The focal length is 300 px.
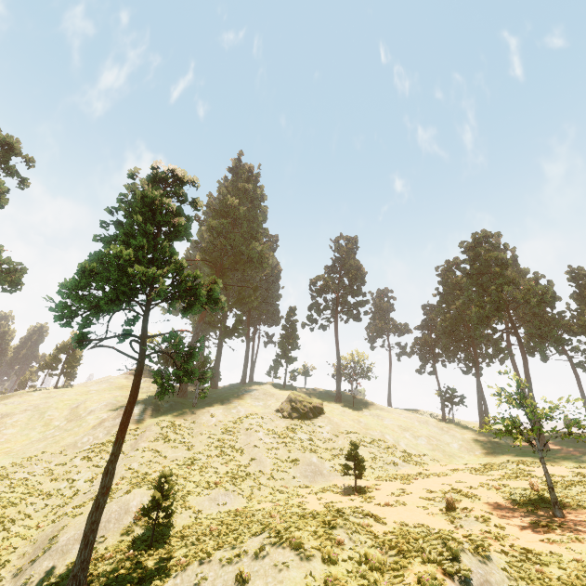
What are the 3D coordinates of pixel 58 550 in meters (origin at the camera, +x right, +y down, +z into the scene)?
(-13.02, 14.28, 16.45)

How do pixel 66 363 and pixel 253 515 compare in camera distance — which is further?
pixel 66 363

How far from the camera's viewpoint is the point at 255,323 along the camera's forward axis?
226 feet

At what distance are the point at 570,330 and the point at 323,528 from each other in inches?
1823

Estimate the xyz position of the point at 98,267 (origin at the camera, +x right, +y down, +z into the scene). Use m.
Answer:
(-11.39, -1.45, 17.50)

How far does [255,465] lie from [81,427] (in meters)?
21.7

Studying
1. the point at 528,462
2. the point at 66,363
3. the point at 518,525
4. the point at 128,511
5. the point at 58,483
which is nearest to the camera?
the point at 518,525

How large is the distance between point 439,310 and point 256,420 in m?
38.6

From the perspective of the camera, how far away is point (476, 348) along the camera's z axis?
5406 centimetres

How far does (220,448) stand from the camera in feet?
95.3

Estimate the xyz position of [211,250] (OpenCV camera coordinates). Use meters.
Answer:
(-16.11, -8.36, 58.75)

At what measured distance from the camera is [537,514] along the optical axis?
16346 mm

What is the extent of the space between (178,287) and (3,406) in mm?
44539

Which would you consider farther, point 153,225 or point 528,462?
point 528,462

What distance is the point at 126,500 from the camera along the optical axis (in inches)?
766

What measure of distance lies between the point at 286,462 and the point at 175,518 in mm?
11360

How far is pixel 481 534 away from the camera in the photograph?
1372 cm

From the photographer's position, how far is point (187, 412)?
1458 inches

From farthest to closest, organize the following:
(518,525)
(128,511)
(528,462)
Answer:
(528,462), (128,511), (518,525)

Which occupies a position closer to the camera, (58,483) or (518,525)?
(518,525)

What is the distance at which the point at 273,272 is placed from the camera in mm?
65048

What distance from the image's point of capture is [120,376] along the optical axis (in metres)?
62.3

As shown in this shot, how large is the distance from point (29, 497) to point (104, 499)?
14834mm
